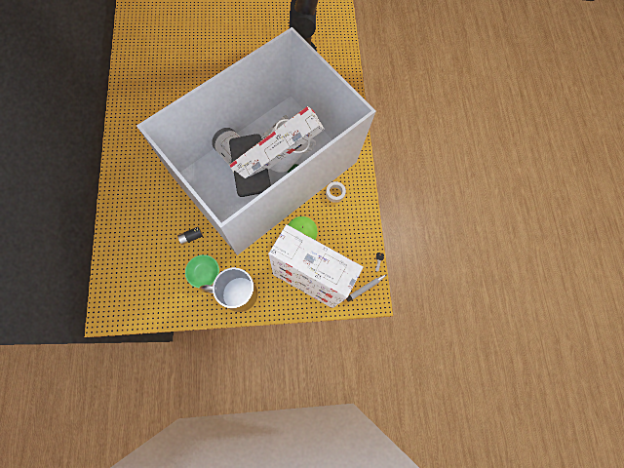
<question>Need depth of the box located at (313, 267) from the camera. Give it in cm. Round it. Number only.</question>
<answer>64</answer>
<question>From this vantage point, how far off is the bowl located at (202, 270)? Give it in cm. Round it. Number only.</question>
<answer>84</answer>
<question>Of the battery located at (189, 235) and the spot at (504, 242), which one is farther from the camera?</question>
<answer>spot at (504, 242)</answer>
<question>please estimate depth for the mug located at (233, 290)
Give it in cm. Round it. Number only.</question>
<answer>83</answer>
